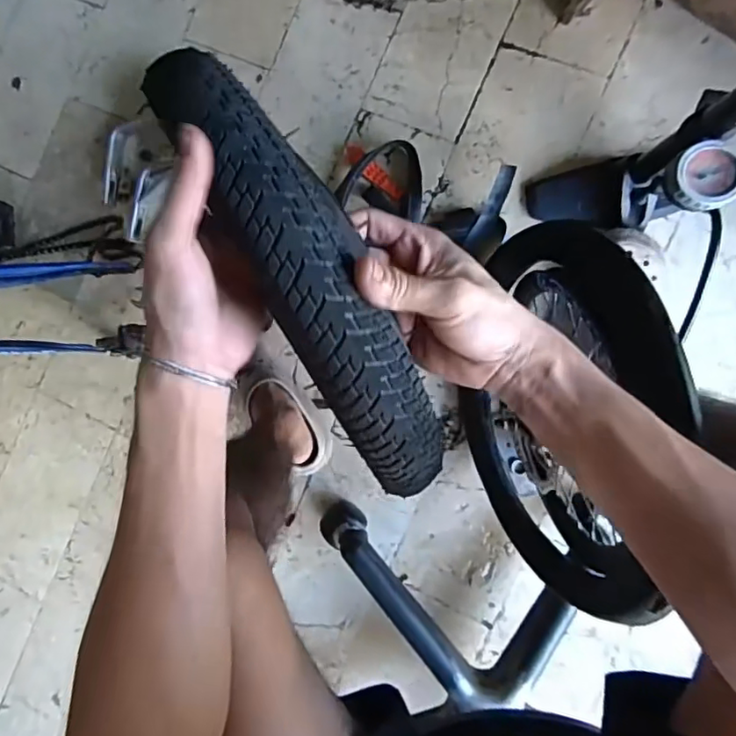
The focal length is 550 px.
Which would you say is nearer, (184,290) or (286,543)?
(184,290)

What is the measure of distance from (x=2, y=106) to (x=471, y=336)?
91.2cm

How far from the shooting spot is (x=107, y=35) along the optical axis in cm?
77.4

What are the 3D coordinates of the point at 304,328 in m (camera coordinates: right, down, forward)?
(-0.036, -0.023, 0.288)

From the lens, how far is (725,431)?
439 millimetres

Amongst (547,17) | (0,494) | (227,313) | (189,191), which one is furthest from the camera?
(0,494)

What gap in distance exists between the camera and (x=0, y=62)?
78.2cm

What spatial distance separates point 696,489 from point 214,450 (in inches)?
9.57

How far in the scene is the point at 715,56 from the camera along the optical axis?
75.2cm

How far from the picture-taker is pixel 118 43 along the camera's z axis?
77.6 cm

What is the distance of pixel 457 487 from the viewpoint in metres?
0.819

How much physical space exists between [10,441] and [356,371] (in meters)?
0.798

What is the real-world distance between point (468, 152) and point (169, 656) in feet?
2.320

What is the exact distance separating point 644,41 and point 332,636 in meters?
0.919

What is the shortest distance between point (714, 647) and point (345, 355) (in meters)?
0.225

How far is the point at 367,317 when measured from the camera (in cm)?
29.7

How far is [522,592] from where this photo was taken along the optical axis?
0.828 m

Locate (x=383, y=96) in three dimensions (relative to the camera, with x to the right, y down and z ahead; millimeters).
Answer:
(18, -399, 778)

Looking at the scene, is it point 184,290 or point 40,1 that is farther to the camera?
point 40,1

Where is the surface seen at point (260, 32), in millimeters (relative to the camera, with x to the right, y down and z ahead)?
(-165, -508, 771)

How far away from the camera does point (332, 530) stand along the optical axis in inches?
30.64

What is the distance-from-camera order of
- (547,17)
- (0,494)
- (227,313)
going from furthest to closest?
(0,494)
(547,17)
(227,313)

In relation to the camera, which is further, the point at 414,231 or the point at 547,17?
the point at 547,17
